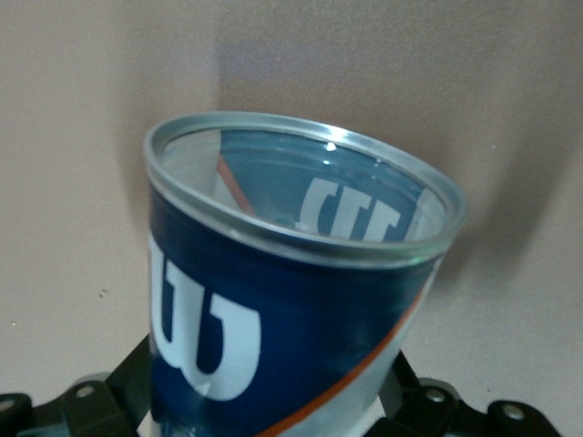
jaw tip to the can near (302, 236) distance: 10 cm
